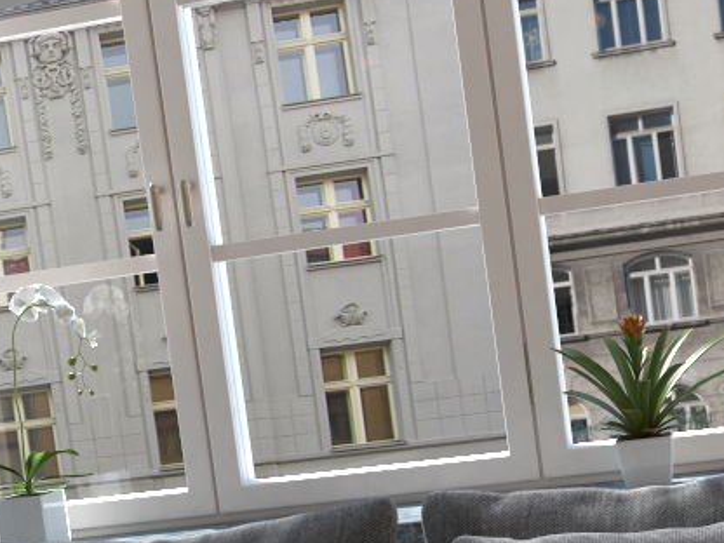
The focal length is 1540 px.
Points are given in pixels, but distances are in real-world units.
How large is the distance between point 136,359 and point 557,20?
21466 mm

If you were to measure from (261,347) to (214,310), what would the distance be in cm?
5883

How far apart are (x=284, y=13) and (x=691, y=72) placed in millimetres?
15945

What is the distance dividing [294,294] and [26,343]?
11.5m

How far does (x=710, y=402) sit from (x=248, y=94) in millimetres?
21745

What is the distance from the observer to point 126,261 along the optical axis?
328 centimetres

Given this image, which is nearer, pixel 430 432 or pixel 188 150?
pixel 188 150

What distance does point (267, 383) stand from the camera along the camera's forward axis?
6172cm

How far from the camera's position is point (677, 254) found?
5751 centimetres

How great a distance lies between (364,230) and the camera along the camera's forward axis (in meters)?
3.16

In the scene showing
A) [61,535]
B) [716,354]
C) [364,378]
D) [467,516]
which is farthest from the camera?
[364,378]

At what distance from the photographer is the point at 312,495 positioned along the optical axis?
3170 mm

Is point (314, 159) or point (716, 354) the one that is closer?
point (716, 354)

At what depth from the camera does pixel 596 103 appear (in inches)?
2313

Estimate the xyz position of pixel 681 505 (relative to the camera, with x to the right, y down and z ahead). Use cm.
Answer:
(51, 37, 243)

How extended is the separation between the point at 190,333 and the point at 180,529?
16.2 inches

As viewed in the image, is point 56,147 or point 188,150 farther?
point 56,147

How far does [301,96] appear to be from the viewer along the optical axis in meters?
61.5

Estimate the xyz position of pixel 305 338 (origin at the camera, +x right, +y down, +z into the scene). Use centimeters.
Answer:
(-224, 268, 6140)

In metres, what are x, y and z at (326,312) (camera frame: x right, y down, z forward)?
(-1.40, 1.64, 61.21)

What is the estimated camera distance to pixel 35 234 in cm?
6398

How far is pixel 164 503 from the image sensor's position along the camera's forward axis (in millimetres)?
3243

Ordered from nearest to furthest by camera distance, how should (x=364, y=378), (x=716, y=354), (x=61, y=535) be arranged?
(x=61, y=535) → (x=716, y=354) → (x=364, y=378)
